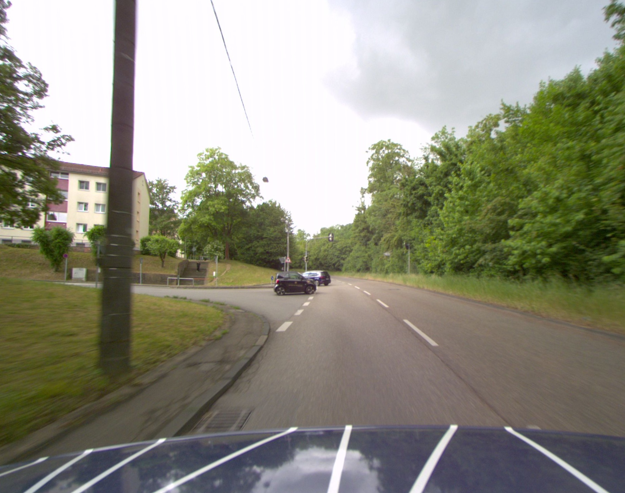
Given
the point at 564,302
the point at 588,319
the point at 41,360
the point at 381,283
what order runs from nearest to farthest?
the point at 41,360 → the point at 588,319 → the point at 564,302 → the point at 381,283

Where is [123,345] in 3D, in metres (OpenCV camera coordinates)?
(-2.49, 1.36, 4.44)

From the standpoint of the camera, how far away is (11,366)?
441 centimetres

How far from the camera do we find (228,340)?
7.25m

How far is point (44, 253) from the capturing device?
35369mm

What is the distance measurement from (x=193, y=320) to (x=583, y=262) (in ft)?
35.5

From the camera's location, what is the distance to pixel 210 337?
24.2 feet

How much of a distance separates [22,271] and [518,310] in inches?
1734

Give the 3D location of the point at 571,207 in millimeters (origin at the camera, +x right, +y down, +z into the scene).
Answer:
(7164, -1083, 7854)

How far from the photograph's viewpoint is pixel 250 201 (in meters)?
66.2

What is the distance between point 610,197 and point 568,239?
1720 mm

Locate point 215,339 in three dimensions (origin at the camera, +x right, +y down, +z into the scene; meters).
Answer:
(-2.22, 2.20, 7.50)

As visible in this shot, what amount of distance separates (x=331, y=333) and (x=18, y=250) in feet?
144

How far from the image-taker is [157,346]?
603 cm

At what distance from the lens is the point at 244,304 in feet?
53.9

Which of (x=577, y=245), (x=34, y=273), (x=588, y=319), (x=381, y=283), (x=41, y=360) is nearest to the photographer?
(x=41, y=360)

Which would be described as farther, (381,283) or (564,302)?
(381,283)

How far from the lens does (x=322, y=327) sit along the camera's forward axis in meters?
8.89

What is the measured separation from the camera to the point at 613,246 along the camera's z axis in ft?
24.1

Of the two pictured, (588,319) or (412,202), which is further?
(412,202)

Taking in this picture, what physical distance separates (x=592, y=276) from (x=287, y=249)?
53958mm

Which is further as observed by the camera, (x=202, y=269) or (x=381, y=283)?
(x=202, y=269)

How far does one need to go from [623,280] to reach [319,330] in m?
7.63
